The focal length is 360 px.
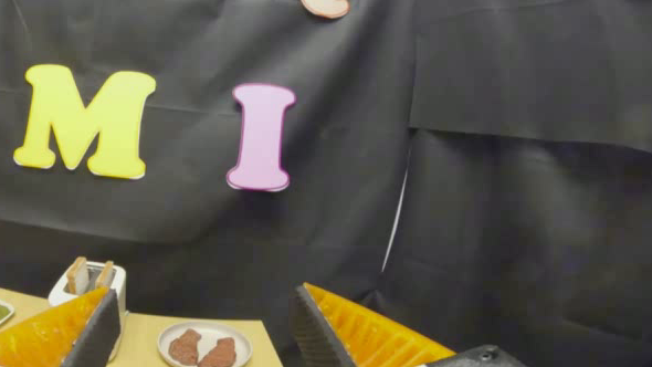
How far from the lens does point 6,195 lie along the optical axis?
0.644m

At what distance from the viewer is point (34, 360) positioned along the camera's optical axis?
2.61 inches

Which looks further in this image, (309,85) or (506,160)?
(309,85)

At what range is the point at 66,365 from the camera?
2.81 inches

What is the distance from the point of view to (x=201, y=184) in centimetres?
87.3

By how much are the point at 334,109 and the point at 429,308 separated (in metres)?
0.702

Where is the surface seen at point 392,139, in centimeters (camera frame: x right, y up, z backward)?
(21.5, 14.7, -110.9)

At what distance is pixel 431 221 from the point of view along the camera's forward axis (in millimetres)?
1015

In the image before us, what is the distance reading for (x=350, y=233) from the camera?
3.459ft

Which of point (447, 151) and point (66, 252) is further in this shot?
point (447, 151)

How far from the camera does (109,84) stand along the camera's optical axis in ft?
2.510

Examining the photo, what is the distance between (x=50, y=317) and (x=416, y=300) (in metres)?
1.017

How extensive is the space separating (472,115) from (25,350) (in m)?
1.042

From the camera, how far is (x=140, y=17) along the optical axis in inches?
30.79

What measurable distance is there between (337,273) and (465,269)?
0.383 meters

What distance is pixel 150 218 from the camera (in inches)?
32.39

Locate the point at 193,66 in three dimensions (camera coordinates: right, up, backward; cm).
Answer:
(-34.0, 35.6, -86.3)

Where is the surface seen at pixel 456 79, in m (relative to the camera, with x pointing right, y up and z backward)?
(0.418, 0.332, -0.995)

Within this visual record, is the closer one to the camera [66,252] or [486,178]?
[66,252]

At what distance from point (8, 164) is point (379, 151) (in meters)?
1.058

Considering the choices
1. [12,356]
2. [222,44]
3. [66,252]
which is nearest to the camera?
[12,356]

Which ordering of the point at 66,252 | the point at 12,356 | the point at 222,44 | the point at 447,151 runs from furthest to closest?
1. the point at 447,151
2. the point at 222,44
3. the point at 66,252
4. the point at 12,356

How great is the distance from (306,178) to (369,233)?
28.2 cm
